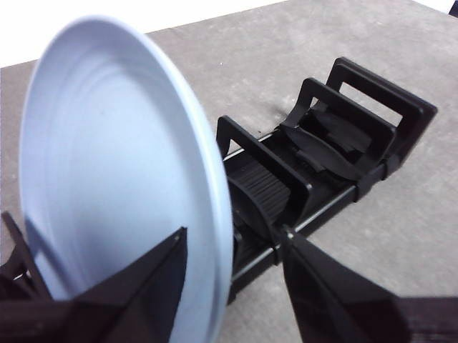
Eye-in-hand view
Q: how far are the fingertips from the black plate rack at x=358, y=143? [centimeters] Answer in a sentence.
The gap between the jaw tips and the black plate rack at x=358, y=143 is about 25.1 centimeters.
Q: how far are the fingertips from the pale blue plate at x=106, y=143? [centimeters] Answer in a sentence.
The gap between the jaw tips and the pale blue plate at x=106, y=143 is about 11.3 centimeters.
